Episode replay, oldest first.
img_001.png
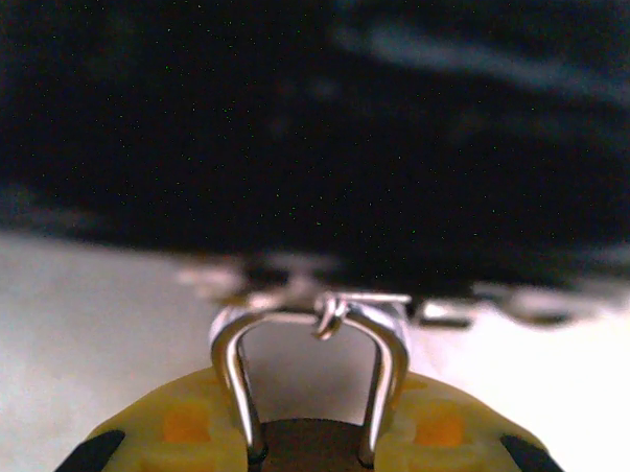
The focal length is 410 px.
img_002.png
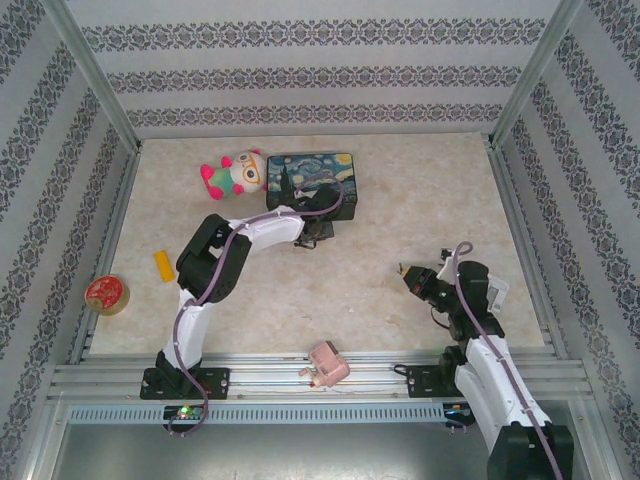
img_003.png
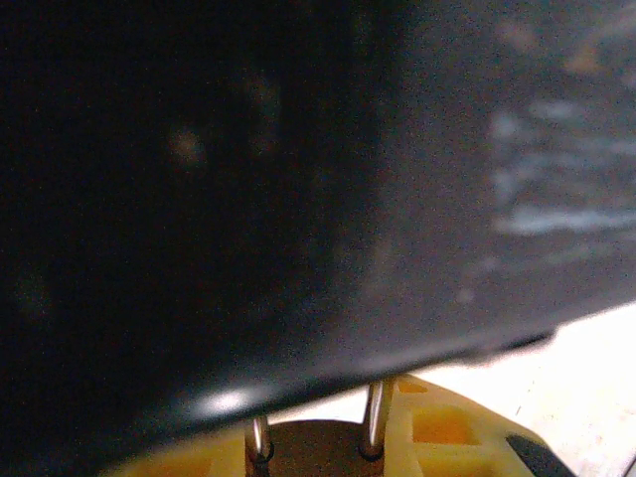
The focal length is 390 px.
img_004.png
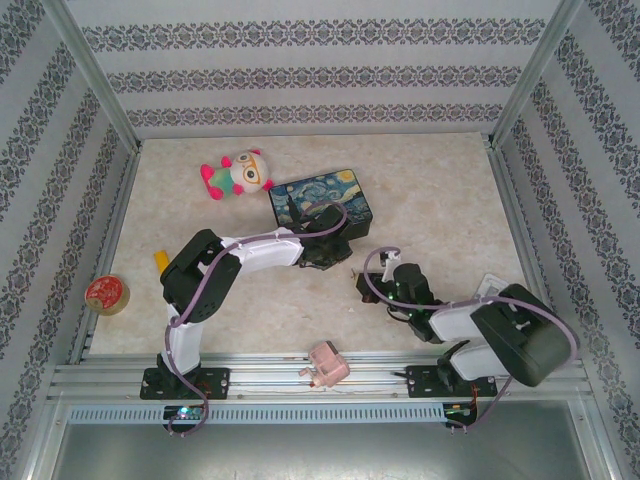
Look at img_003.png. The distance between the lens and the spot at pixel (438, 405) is 0.070 m.
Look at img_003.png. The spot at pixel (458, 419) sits 0.066 m from the camera.
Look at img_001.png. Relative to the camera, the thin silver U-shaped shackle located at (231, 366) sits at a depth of 0.065 m.
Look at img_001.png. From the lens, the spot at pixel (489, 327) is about 0.107 m away.
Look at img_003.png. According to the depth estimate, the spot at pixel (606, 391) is 0.252 m from the camera.
